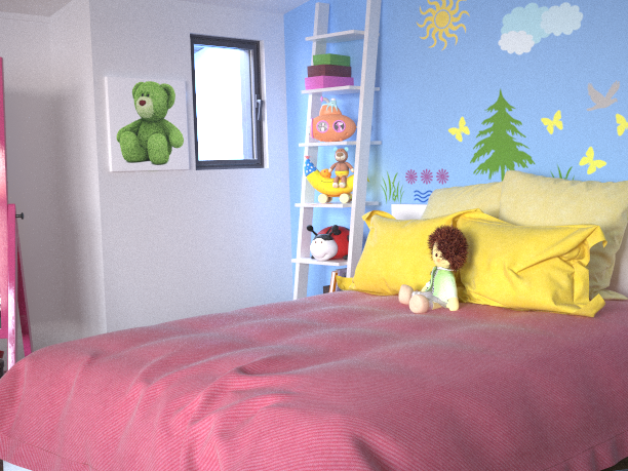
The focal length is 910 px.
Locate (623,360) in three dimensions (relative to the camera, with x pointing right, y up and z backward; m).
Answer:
(1.02, -0.41, -2.94)

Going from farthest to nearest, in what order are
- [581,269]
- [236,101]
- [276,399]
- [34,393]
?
1. [236,101]
2. [581,269]
3. [34,393]
4. [276,399]

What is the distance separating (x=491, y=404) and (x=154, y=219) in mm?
2492

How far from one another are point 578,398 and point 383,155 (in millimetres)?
2178

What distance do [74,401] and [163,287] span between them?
6.04 feet

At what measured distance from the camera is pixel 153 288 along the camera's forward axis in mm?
4510

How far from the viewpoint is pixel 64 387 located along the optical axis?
2.83m

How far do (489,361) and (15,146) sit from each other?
2732 mm

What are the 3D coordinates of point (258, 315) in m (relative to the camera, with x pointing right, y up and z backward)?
(-0.21, -0.30, -3.41)

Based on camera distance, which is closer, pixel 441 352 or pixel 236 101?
pixel 441 352

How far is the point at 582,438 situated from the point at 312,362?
0.83 meters

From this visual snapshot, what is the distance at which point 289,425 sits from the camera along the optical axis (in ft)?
7.03

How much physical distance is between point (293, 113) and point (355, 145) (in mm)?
543

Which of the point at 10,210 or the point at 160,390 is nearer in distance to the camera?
the point at 160,390

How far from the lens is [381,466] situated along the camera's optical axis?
6.94 feet

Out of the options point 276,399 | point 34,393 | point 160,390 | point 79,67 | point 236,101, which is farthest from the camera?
point 236,101

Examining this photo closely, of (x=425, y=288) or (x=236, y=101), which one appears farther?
(x=236, y=101)

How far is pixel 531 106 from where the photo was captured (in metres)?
3.98

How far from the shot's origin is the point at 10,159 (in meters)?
4.36

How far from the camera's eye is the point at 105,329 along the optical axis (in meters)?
4.34

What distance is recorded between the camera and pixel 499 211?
3819 millimetres

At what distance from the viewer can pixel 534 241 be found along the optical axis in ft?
10.7

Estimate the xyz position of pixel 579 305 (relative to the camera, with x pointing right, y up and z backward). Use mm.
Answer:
(950, -250, -3210)
